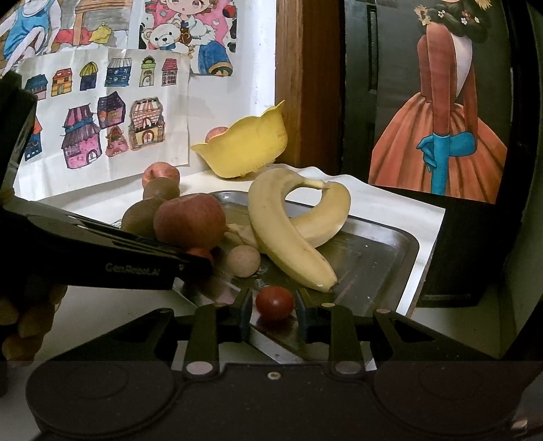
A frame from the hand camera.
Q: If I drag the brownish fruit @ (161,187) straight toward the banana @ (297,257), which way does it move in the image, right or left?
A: right
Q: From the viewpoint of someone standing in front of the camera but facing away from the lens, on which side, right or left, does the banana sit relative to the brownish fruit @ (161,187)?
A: right
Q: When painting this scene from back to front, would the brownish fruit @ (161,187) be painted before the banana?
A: yes
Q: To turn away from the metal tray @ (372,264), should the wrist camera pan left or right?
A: left
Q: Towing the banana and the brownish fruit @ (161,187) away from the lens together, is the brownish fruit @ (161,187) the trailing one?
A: no
